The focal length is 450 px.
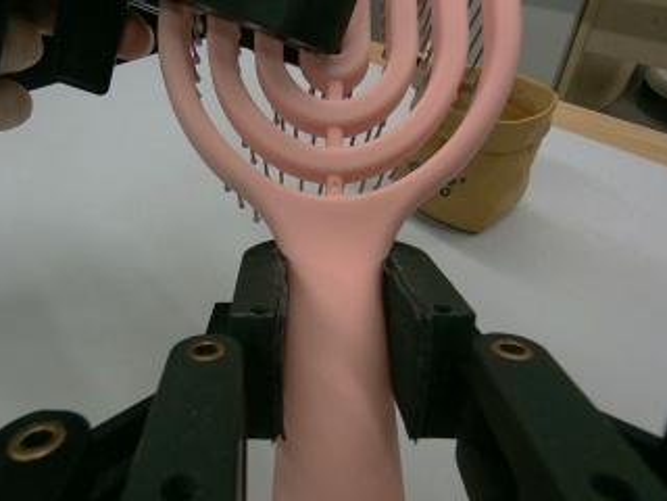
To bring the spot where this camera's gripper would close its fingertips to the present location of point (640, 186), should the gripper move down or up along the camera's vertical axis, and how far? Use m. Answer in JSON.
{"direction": "up", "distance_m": 0.050}

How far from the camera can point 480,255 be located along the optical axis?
0.915 ft

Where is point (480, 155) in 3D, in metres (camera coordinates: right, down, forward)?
(0.079, -0.052, 0.255)

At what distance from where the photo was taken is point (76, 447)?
0.05m

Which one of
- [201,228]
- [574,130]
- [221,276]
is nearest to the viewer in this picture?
[221,276]

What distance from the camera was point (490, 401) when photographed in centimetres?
6.4

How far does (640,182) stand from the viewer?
33.5 cm

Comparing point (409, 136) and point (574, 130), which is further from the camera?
point (574, 130)

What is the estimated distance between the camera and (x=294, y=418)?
3.29 inches

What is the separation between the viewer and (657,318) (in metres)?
0.24

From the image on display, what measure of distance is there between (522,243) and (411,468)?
16.0cm

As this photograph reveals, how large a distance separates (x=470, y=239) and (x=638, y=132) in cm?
24.9

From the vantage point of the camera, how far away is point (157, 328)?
235mm

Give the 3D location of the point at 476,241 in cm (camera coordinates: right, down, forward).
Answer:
(8.7, -0.6, 28.8)

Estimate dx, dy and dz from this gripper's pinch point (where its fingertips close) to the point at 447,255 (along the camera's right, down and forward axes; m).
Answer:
(0.069, -0.003, 0.166)

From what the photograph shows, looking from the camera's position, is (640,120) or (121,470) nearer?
(121,470)

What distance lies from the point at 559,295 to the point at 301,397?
0.21 metres

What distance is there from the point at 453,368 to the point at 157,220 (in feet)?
0.89

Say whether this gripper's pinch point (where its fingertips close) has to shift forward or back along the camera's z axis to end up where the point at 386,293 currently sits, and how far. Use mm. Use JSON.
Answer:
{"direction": "back", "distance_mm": 21}

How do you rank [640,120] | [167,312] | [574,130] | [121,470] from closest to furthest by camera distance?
[121,470] < [167,312] < [574,130] < [640,120]

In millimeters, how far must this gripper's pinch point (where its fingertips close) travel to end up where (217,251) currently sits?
181

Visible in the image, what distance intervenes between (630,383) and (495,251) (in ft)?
0.31

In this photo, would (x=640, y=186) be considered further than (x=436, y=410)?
Yes

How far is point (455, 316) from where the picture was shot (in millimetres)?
73

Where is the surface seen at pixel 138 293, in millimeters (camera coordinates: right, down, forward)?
(-113, 25, 253)

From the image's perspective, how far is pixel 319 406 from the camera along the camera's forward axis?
0.08 m

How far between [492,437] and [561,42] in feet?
4.82
